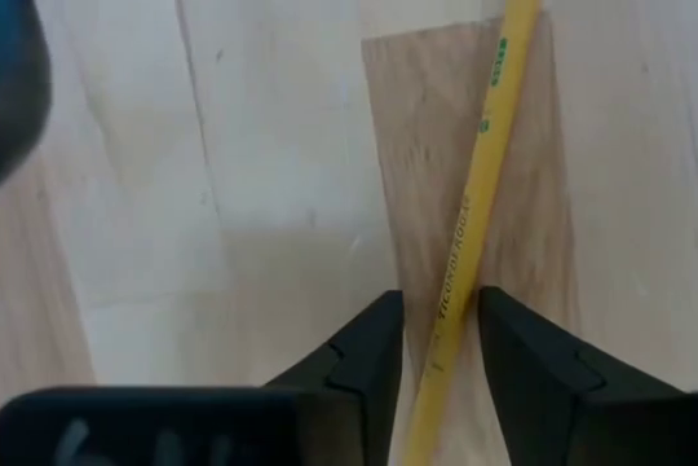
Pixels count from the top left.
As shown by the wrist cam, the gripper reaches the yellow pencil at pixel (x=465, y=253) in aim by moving up.
